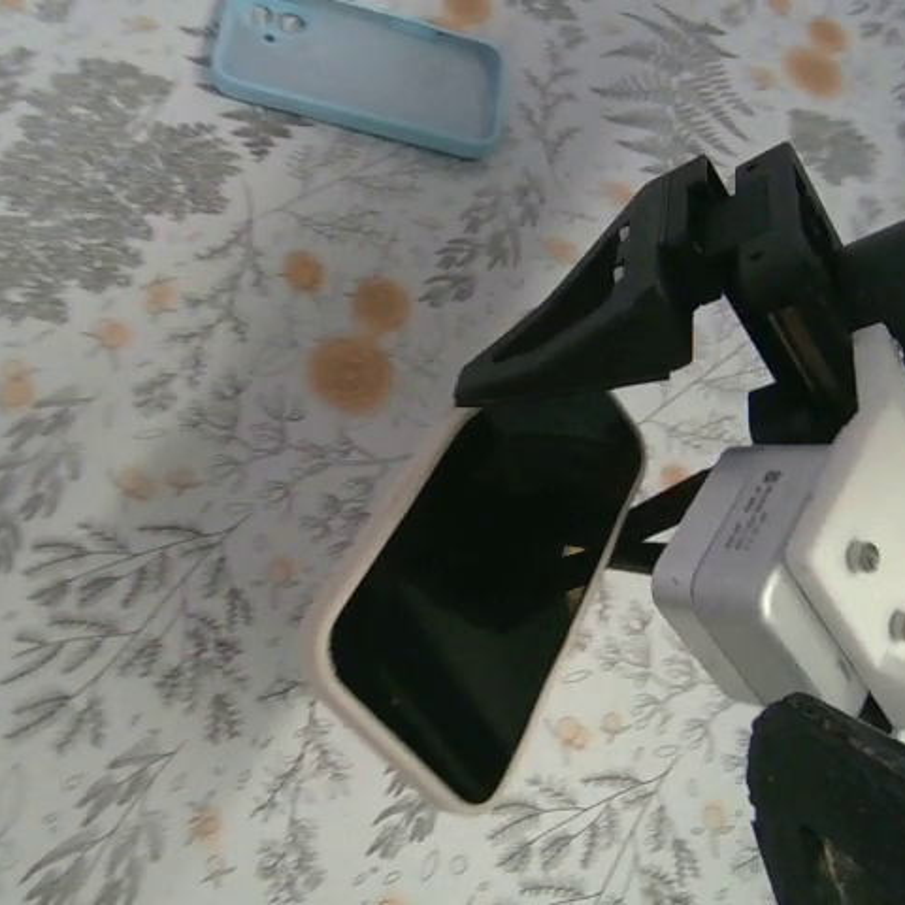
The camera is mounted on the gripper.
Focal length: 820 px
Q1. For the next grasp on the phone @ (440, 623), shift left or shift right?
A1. right

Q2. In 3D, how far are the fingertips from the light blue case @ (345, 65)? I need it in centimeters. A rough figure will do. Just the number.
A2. 41

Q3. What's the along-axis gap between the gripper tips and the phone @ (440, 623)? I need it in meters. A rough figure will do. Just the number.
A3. 0.11

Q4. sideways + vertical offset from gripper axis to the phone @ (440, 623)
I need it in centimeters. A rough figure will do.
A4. 2 right / 6 down

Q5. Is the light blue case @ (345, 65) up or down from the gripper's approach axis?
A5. up

